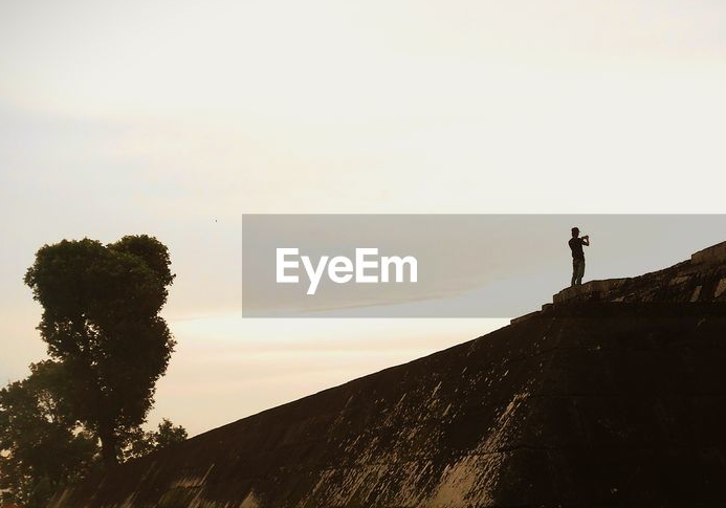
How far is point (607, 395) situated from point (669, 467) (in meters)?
0.51

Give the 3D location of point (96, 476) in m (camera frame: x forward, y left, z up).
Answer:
(33.54, 7.96, -6.68)

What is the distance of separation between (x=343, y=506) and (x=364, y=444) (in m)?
0.73

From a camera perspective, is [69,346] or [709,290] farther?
[69,346]

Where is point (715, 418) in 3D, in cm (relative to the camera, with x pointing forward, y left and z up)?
(583, -191, -89)

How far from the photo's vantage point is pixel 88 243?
172 ft

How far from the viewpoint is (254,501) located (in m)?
10.8

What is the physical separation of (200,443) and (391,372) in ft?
28.8

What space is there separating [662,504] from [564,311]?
125cm

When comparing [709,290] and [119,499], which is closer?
[709,290]

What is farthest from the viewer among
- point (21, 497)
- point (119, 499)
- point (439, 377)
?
point (21, 497)

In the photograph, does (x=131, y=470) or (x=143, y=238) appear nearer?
(x=131, y=470)

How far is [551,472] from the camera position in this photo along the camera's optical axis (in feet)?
17.8

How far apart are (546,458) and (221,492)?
311 inches

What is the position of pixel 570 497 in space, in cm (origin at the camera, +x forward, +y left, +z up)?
(533, -102, -120)

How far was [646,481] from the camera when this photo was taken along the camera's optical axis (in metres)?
5.47

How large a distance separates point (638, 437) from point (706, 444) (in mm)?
394

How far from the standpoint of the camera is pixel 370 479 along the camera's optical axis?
754 centimetres

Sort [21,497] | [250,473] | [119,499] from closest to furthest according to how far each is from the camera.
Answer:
[250,473], [119,499], [21,497]

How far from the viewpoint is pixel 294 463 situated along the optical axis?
33.3 ft

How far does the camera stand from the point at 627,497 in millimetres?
5382

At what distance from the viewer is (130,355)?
167ft

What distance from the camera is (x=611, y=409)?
575 cm
